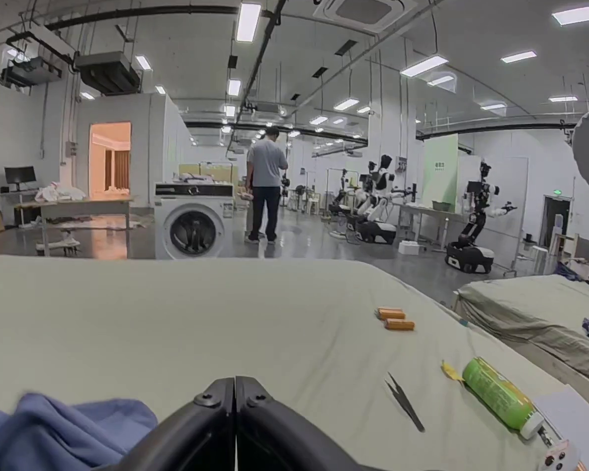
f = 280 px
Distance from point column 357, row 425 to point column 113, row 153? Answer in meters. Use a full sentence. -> Point column 113, row 153 and point column 357, row 425 are 7.73 m apart.
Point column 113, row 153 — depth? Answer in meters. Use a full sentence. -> Seen from the camera, point column 113, row 153 lies at a depth of 6.01 m.
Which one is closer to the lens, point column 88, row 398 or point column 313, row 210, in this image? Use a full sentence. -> Looking at point column 88, row 398 and point column 313, row 210, what sits nearer the lens is point column 88, row 398.
